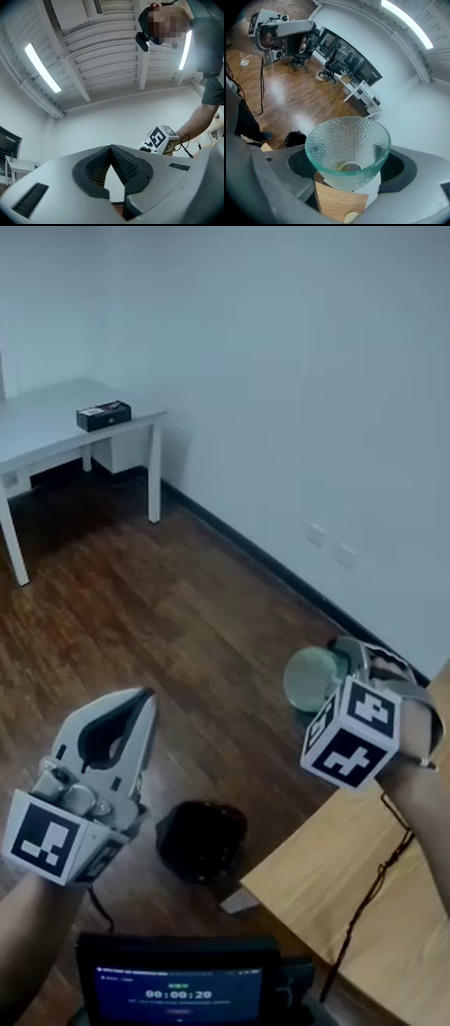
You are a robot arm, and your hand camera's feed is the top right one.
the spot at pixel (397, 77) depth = 1.4 m
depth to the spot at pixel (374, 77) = 1.9 m
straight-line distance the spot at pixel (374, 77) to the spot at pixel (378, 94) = 0.6 m
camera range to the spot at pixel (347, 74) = 2.3 m
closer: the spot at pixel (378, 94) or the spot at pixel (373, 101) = the spot at pixel (373, 101)
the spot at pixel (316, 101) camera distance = 1.2 m
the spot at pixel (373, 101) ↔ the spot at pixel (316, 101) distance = 1.2 m
